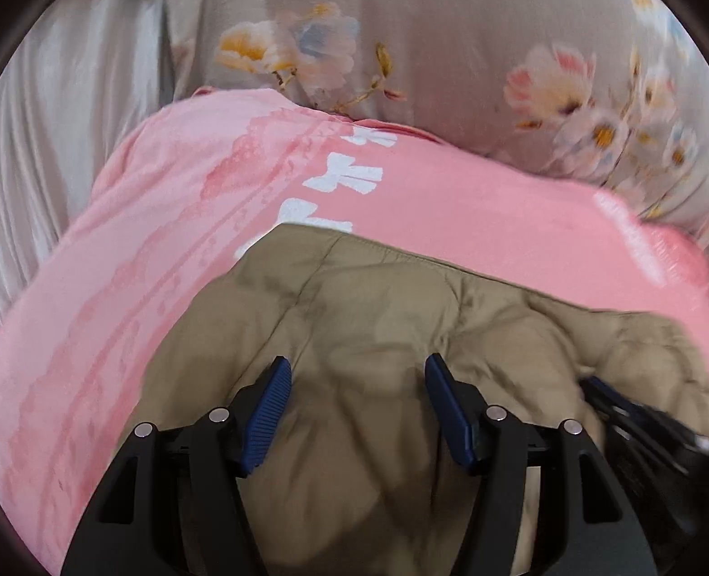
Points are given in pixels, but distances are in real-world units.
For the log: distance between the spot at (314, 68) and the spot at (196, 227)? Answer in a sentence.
The actual distance between the spot at (314, 68) and the spot at (196, 227) is close to 39.0cm.
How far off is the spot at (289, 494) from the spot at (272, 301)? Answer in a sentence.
The segment joining the spot at (272, 301) and the spot at (289, 494) has a length of 9.6cm.
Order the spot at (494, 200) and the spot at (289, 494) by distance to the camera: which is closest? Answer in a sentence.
Of the spot at (494, 200) and the spot at (289, 494), the shallower in depth is the spot at (289, 494).
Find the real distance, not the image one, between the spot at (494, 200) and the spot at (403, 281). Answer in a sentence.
The spot at (494, 200) and the spot at (403, 281) are 29.1cm apart.
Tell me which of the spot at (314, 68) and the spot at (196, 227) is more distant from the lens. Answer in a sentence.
From the camera's viewpoint, the farther of the spot at (314, 68) and the spot at (196, 227) is the spot at (314, 68).
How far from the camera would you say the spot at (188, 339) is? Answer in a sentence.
The distance between the lens and the spot at (188, 339) is 11.7cm.
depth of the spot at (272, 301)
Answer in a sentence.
Relative to the camera, the spot at (272, 301) sits at a depth of 14.4cm.
